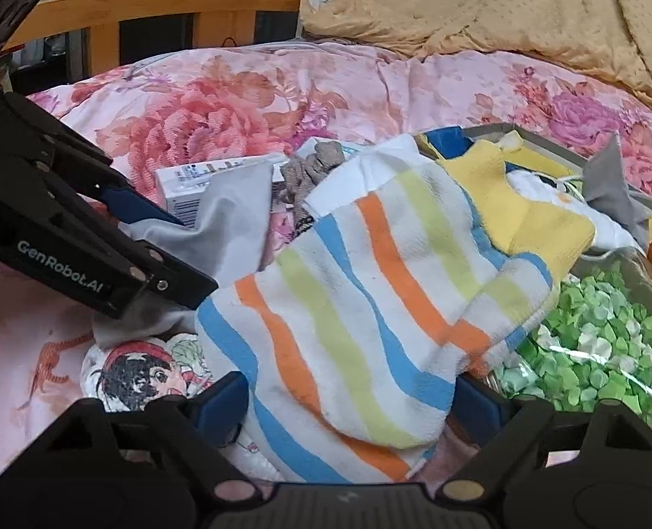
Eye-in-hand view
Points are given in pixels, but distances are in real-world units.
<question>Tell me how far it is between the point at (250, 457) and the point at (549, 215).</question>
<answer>The point at (549, 215) lies at a distance from the point at (250, 457) of about 17.2 centimetres.</answer>
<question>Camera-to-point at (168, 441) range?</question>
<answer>Looking through the camera, the point at (168, 441) is about 6.7 centimetres away.</answer>
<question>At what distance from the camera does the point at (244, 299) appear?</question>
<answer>Relative to the camera, the point at (244, 299) sits at a depth of 17.0 centimetres.</answer>
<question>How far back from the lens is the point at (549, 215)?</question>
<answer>From the lens, the point at (549, 215) is about 16.2 centimetres away.</answer>
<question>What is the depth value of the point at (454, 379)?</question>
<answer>Seen from the camera, the point at (454, 379) lies at a depth of 13.1 centimetres.</answer>
